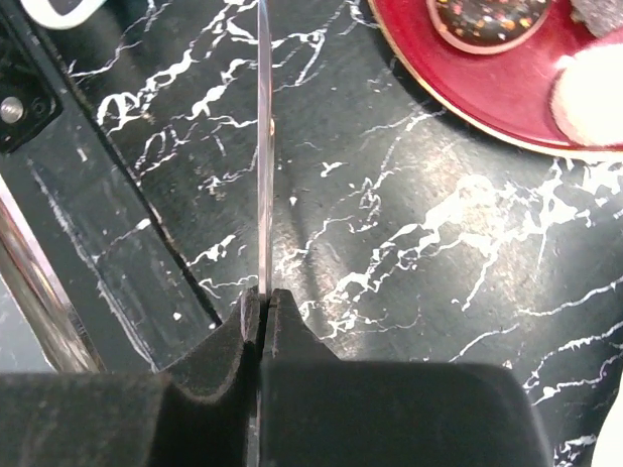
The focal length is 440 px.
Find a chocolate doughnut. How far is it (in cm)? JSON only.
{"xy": [483, 25], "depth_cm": 25.0}
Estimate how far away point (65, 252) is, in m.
0.360
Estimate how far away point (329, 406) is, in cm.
3.2
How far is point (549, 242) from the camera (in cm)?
28.5
